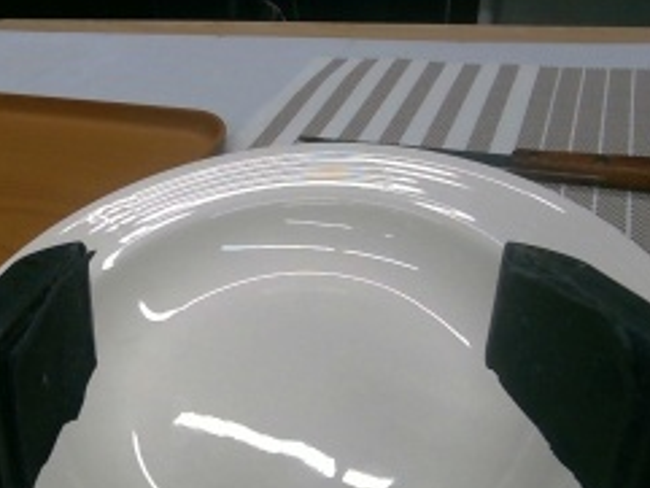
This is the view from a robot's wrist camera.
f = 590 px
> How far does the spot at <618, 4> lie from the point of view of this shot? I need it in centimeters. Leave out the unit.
150.5
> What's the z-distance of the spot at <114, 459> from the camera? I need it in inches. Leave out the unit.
6.4
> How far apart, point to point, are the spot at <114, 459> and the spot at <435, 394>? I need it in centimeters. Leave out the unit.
9.8
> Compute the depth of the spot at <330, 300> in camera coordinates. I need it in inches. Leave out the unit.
8.4
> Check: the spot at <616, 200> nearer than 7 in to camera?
No
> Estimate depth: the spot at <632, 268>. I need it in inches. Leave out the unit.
7.3
